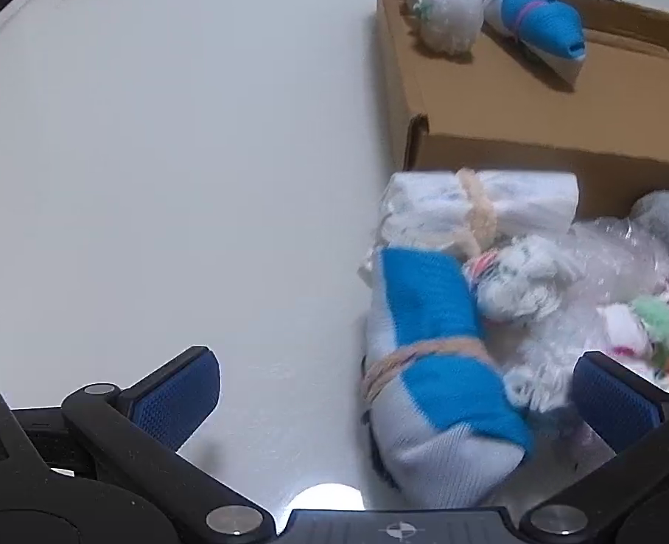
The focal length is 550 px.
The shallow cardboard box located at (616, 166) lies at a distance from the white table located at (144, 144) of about 9.8 in.
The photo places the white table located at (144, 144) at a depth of 11.3 in.
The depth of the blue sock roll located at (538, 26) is 13.4 in.
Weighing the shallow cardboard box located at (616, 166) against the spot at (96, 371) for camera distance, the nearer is the spot at (96, 371).
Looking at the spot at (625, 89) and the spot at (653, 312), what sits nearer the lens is the spot at (653, 312).
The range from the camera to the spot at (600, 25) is 15.9 in.
